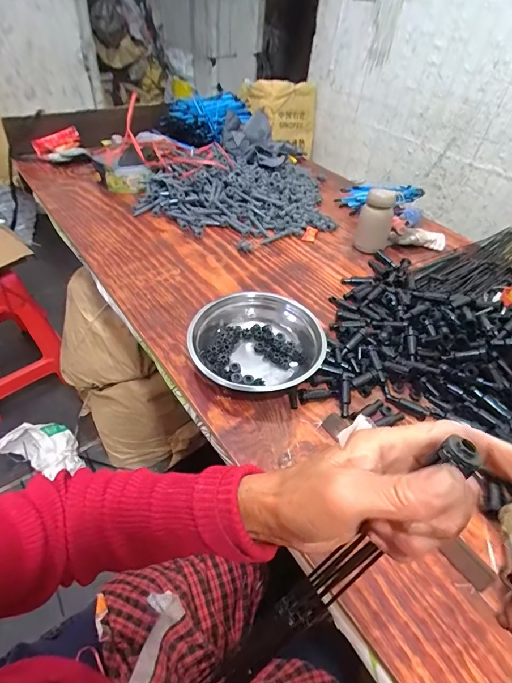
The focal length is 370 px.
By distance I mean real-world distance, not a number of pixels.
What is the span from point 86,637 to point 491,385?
68.9 centimetres

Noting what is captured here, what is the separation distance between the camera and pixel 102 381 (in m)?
1.089

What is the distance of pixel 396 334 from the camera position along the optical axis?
685 mm

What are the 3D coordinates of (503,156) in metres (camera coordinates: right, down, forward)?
(1.096, -0.818, 1.633)

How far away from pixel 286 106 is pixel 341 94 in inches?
12.86

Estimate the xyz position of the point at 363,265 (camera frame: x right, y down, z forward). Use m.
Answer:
(0.262, -0.185, 0.898)

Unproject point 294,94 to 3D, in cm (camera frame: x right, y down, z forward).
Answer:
(23.3, -150.9, 225.4)

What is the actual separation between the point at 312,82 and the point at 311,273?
2.039 m

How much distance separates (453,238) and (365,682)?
1.169 metres

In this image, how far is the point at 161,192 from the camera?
100.0 cm

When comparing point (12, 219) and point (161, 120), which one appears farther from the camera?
point (12, 219)

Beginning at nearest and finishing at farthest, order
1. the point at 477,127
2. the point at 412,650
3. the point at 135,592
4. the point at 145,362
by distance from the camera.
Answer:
the point at 412,650 → the point at 135,592 → the point at 145,362 → the point at 477,127

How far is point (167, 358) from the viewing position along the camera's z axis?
633 millimetres

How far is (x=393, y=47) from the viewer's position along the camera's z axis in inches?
71.91

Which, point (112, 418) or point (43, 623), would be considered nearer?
point (43, 623)

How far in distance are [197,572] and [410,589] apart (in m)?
0.314

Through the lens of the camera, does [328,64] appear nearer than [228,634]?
No

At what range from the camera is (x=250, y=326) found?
2.263 feet

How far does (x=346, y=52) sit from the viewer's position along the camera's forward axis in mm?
2014

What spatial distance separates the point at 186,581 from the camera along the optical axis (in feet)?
1.831

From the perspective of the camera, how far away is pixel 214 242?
933mm

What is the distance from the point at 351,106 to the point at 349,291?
191.8cm

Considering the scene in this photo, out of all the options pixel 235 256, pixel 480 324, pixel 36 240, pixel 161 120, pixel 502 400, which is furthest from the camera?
pixel 36 240
